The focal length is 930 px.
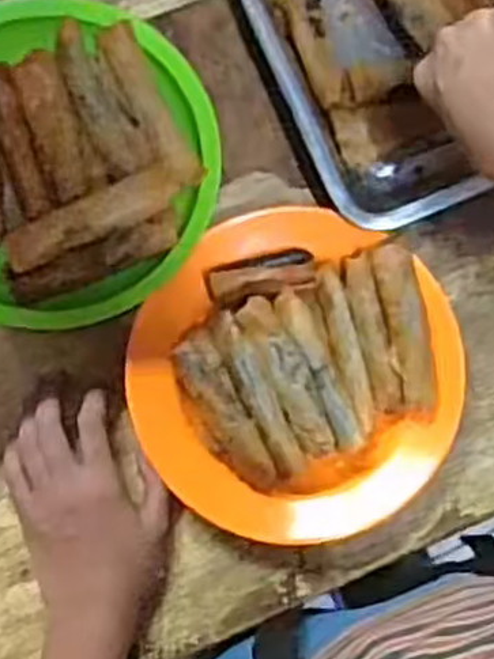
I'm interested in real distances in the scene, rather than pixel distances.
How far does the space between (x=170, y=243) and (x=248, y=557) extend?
209 mm

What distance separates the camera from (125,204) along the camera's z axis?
1.910ft

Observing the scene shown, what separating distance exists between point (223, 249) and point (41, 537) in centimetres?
21.2

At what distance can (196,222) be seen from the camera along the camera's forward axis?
598 millimetres

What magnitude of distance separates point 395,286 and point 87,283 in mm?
194

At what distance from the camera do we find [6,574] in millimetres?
605

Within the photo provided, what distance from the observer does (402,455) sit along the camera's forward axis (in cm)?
60.3

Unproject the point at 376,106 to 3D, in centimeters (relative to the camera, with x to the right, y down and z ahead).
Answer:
(8.7, -14.8, 62.3)

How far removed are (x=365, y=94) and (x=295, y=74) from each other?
0.05 meters

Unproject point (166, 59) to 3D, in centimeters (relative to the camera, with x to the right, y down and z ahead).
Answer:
(-5.0, -17.1, 60.4)

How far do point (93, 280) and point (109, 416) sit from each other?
88 millimetres

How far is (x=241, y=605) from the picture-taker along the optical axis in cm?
60.5

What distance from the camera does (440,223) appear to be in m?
0.64

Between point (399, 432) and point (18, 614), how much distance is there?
27.5cm

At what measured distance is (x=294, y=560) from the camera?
0.61 m

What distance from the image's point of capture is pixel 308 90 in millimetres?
617

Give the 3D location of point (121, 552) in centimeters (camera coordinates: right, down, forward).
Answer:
(-7.5, 13.5, 56.0)

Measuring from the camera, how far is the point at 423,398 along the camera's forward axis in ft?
1.94
